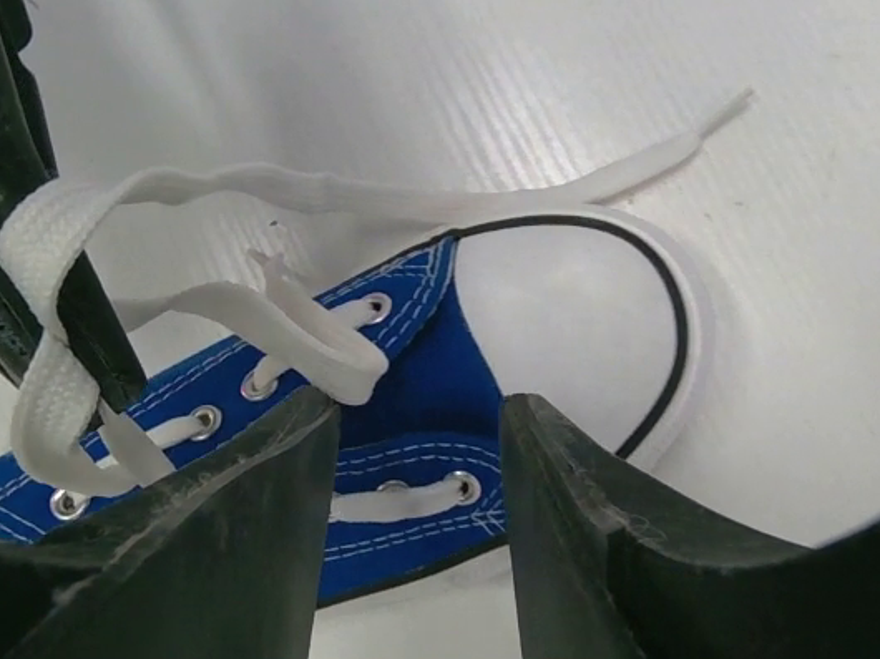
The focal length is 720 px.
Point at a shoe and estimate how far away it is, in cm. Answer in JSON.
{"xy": [542, 299], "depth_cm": 17.2}
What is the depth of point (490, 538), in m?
0.178
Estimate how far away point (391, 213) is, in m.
0.224
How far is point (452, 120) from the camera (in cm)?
22.2
